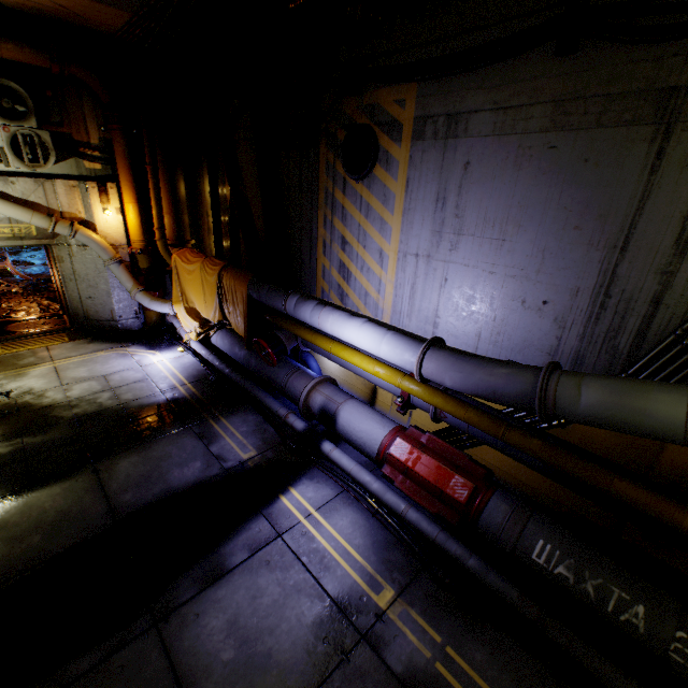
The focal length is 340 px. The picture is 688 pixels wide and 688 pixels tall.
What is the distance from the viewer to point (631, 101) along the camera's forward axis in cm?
331

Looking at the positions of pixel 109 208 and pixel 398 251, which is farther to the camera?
pixel 109 208

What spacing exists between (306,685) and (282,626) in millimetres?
551

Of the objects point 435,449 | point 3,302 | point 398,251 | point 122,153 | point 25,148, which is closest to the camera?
point 435,449

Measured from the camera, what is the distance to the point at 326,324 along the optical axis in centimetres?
556

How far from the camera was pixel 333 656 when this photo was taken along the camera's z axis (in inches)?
132

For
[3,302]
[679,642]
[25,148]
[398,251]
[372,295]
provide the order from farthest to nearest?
1. [3,302]
2. [25,148]
3. [372,295]
4. [398,251]
5. [679,642]

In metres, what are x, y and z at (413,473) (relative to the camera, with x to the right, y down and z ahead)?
(0.98, 1.83, 4.87)

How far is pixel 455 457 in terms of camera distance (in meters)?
4.82

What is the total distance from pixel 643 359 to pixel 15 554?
24.5 feet

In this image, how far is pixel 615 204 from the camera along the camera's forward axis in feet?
11.7

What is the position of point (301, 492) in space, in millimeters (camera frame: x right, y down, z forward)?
(-636, 2228, 5148)

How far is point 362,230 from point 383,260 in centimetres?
70

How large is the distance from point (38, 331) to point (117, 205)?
4171 mm

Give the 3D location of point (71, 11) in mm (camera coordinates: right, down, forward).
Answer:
(-5452, -6657, 6883)

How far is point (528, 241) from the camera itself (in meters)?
4.25

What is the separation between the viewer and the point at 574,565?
362cm

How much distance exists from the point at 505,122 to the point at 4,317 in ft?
44.9

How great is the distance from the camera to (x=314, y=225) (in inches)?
277

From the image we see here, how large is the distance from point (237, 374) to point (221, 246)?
4.41 m

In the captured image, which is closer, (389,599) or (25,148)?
(389,599)

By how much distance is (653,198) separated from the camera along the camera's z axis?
336 centimetres
